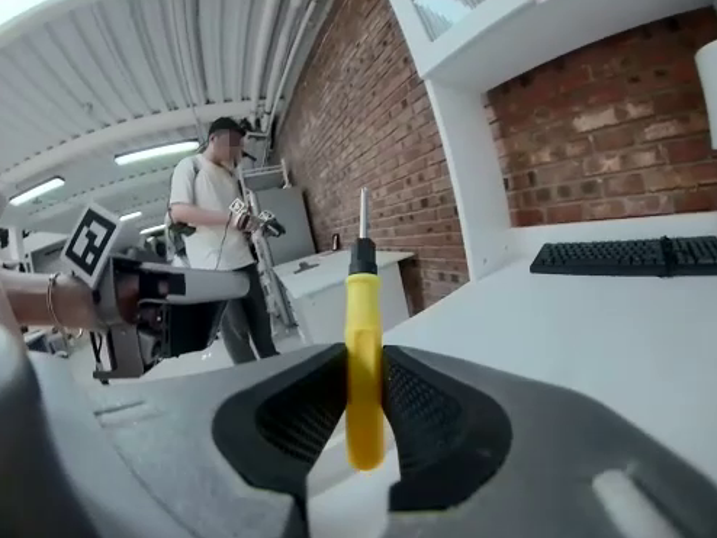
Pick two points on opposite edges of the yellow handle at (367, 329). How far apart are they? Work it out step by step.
Real span: about 1.9 cm
Edge pixels: (346, 329), (382, 329)
Apparent span = 382 - 346 = 36 px
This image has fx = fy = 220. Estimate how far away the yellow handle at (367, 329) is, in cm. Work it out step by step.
Depth = focal length * real span / apparent span = 220 * 1.9 / 36 = 11.6 cm
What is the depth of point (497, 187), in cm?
57.3
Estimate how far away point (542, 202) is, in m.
0.560
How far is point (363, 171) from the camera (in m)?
1.345
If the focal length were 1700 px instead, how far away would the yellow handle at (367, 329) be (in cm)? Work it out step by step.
Depth = focal length * real span / apparent span = 1700 * 1.9 / 36 = 89.7 cm
